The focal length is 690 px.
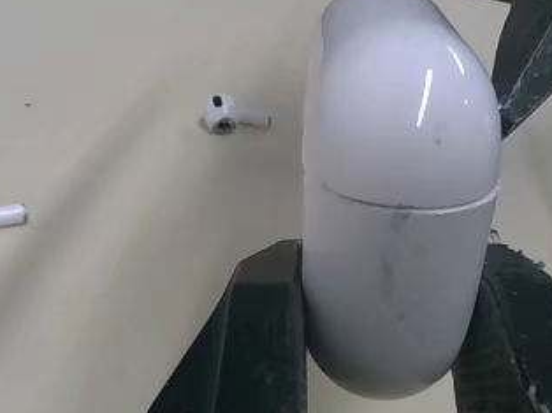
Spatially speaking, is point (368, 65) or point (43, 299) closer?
point (368, 65)

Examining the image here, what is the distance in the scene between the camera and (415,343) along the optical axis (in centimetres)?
7.4

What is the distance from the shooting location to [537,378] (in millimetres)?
62

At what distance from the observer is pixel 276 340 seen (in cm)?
6.8

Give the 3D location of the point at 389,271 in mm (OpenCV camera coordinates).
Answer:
(12, 7, 69)

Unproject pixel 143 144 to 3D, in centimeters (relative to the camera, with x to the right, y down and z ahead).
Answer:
(-5.1, -2.4, 27.4)

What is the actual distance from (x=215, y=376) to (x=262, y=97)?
10.37 inches

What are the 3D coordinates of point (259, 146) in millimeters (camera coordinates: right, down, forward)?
(-6, -24, 285)

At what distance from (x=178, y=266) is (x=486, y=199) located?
0.525 feet

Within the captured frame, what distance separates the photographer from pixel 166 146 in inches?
10.86

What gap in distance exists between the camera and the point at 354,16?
0.078m

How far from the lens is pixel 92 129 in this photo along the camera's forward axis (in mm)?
278

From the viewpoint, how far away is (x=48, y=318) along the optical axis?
0.195 metres

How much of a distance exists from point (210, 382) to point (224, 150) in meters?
0.218

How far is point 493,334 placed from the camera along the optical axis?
70 mm

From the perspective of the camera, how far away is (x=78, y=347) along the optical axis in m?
0.188

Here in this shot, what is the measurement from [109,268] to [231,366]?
0.510 ft

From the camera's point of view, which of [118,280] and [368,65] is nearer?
[368,65]

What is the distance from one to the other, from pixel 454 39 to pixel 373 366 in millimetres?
37
